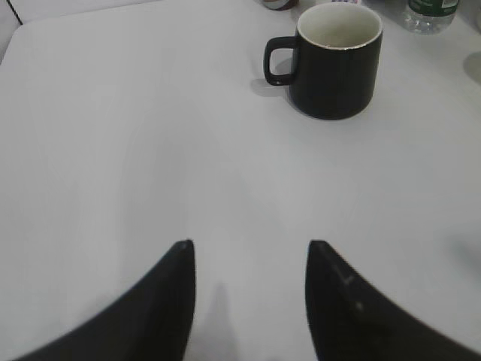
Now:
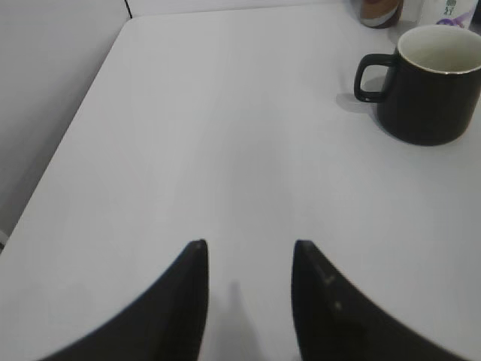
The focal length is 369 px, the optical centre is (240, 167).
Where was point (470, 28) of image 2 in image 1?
[362, 3]
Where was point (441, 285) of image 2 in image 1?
[368, 249]
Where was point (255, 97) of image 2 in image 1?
[169, 94]
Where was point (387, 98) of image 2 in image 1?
[296, 80]
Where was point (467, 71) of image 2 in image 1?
[363, 45]
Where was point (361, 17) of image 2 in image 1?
[264, 1]
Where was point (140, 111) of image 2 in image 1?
[46, 125]
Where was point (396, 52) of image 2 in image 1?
[297, 33]
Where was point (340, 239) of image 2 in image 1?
[272, 224]
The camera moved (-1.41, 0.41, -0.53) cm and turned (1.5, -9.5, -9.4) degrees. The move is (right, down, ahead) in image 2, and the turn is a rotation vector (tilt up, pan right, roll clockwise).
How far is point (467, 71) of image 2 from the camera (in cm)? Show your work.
Match in image 1: (363, 45)
Lens distortion: small
Without the rotation = (363, 45) rotated by (-1.5, 9.5, 9.4) degrees = (454, 75)
Parallax in x = 454 - 467 = -13 px
Pixels from centre = 454 - 240 = 214 px
Depth = (focal length × move right - pixels from centre × move ahead) / parallax = (369 × (-1.41) - 214 × (-0.53)) / (-13) = (-520.29 - (-113.42)) / (-13) = -406.87 / (-13) = 31.3 cm
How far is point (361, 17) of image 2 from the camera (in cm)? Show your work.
Match in image 1: (264, 1)
Lens distortion: small
Without the rotation = (264, 1) rotated by (-1.5, 9.5, 9.4) degrees = (353, 19)
Parallax in x = 353 - 361 = -8 px, too small to triangulate
Depth by eye ≈ 54.0 cm
